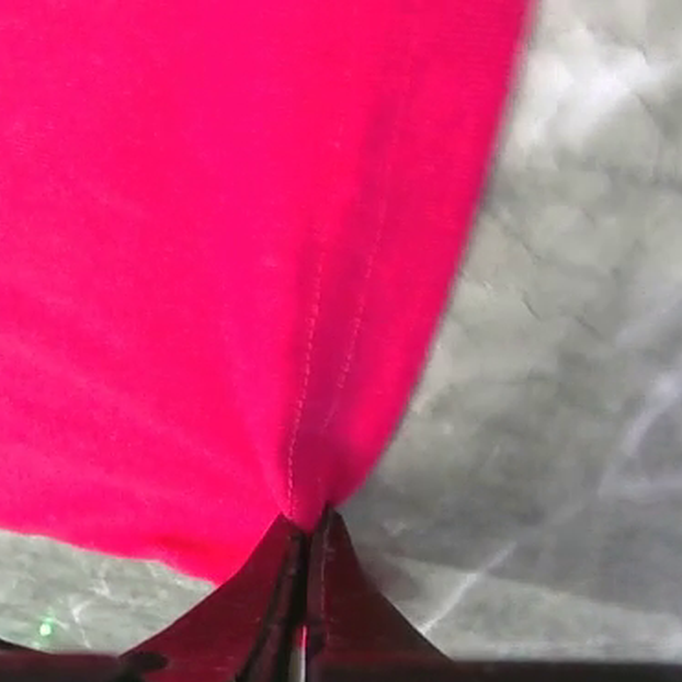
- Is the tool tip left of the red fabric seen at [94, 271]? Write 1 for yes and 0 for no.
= 0
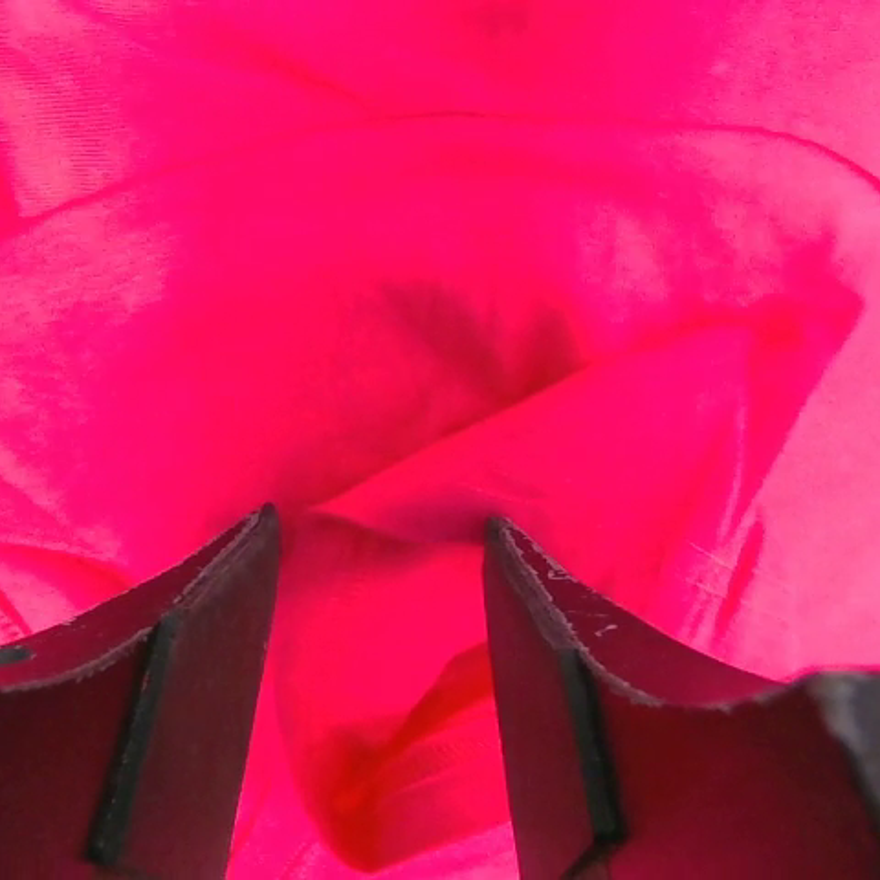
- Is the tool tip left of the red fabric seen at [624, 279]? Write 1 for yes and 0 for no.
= 1
